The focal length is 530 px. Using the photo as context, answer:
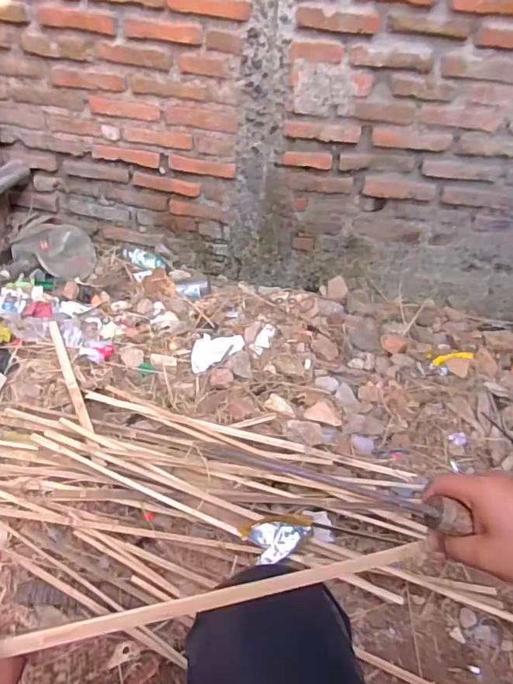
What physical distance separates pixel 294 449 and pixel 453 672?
0.503 meters

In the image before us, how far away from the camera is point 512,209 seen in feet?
5.346

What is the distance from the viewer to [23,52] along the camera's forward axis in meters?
1.495

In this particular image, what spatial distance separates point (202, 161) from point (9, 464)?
99.0 centimetres

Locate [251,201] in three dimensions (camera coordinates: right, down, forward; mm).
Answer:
(-17, -415, 1617)

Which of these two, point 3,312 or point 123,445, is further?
point 3,312

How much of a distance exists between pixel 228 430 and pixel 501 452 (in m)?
0.648

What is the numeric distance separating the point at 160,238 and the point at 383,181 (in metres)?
0.698

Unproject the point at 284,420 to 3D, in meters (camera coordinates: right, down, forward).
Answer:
(0.066, 0.193, 1.278)

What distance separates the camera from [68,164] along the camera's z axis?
1654 mm

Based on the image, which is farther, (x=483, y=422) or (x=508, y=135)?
(x=508, y=135)

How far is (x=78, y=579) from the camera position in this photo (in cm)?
93.5

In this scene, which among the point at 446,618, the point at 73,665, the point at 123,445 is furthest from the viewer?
the point at 123,445

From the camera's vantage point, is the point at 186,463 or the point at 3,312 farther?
the point at 3,312

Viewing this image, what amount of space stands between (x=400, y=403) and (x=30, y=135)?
1.340m

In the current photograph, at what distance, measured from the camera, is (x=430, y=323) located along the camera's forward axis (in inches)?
65.48

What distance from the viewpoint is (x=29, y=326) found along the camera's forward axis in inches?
55.78

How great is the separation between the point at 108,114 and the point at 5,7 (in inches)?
13.88

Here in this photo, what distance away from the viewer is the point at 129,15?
1.403 metres

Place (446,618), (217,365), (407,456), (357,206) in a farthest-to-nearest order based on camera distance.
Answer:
(357,206)
(217,365)
(407,456)
(446,618)

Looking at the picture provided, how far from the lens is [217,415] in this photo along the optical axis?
1289 millimetres

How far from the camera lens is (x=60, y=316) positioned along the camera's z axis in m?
1.467

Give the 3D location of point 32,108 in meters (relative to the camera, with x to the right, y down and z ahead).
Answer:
(-0.665, -0.685, 1.585)
